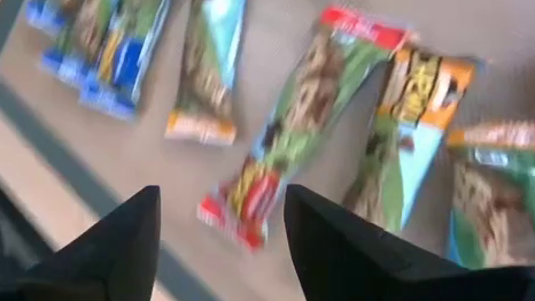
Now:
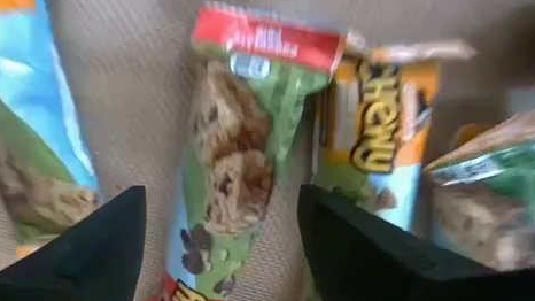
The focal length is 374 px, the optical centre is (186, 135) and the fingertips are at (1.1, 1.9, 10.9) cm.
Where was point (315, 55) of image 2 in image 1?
[387, 41]
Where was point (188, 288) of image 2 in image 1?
[257, 162]
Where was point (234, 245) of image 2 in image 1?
[295, 138]
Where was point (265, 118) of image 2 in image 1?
[340, 64]
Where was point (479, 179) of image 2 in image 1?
[492, 165]
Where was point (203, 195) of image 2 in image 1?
[288, 101]
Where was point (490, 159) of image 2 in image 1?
[507, 152]
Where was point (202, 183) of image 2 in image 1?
[290, 93]
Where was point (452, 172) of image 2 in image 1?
[471, 150]
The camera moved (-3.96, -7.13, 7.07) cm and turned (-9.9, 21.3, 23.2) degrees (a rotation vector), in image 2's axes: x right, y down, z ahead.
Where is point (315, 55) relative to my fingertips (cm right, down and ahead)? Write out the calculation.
In image 1: (387, 41)
Lens distortion: small
With the camera's turn undone = (387, 41) rotated by (9.9, -21.3, -23.2) degrees = (180, -61)
Shift in x = 180 - 315 = -135 px
Pixels from centre = 180 - 186 = -6 px
Depth = (focal length · move right - pixels from centre · move ahead) / shift = (374 · (-3.96) - (-6) · 7.07) / (-135) = (-1481.04 - (-42.42)) / (-135) = -1438.62 / (-135) = 10.7 cm
Right of the camera = (x - centre x) · depth / focal length = (315 - 186) · 10.7 / 374 = 3.7 cm
Down from the camera = (y - centre y) · depth / focal length = (55 - 135) · 10.7 / 374 = -2.3 cm
From the fingertips = (right, down, depth) - fingertips = (3.7, -2.3, 10.7) - (1.1, 1.9, 10.9) = (2.6, -4.2, -0.2) cm
Would the fingertips close on that exact spot? no
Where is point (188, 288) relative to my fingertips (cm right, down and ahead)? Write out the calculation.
In image 1: (257, 162)
Lens distortion: small
With the camera's turn undone = (257, 162) rotated by (9.9, -21.3, -23.2) degrees = (112, 96)
Shift in y = 96 - 288 = -192 px
Pixels from centre = 96 - 135 = -39 px
Depth = (focal length · move down - pixels from centre · move ahead) / shift = (374 · (-7.13) - (-39) · 7.07) / (-192) = (-2666.62 - (-275.73)) / (-192) = -2390.89 / (-192) = 12.5 cm
Right of the camera = (x - centre x) · depth / focal length = (188 - 186) · 12.5 / 374 = 0.1 cm
Down from the camera = (y - centre y) · depth / focal length = (288 - 135) · 12.5 / 374 = 5.1 cm
From the fingertips = (right, down, depth) - fingertips = (0.1, 5.1, 12.5) - (1.1, 1.9, 10.9) = (-1.0, 3.2, 1.6) cm
Would the fingertips close on that exact spot? no
